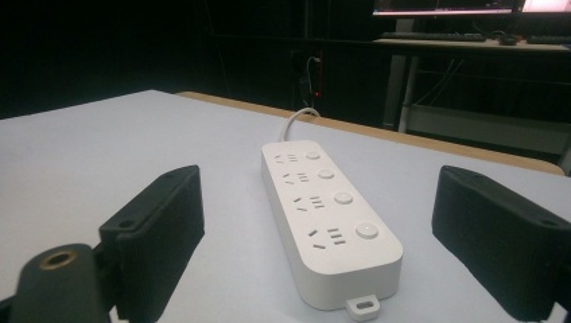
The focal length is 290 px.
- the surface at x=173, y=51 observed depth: 116 cm.
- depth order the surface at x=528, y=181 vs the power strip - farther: The surface at x=528, y=181.
